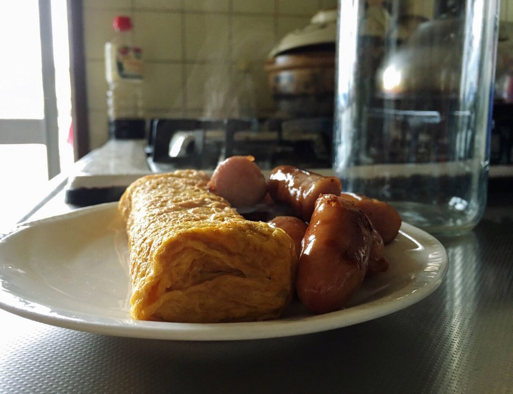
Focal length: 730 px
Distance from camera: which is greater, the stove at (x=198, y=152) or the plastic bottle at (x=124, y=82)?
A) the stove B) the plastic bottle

B)

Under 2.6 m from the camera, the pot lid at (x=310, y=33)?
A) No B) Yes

B)

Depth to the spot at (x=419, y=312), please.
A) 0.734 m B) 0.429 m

A)

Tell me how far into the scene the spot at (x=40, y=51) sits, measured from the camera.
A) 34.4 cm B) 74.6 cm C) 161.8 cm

C)

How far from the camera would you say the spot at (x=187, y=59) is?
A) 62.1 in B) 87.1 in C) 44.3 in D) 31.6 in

A)

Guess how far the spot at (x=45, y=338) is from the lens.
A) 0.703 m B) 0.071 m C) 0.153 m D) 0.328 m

A)

